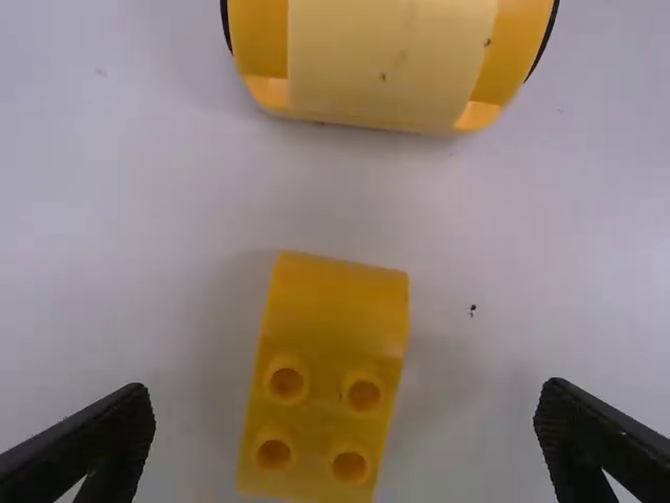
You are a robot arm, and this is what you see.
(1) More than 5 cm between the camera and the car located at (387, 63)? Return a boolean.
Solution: true
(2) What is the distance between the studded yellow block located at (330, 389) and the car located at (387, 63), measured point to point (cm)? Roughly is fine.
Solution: 6 cm
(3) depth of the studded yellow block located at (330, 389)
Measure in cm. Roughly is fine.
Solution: 8 cm
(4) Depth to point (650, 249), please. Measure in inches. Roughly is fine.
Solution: 4 in
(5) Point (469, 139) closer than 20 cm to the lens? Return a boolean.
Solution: true
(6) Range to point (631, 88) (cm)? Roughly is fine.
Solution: 10 cm
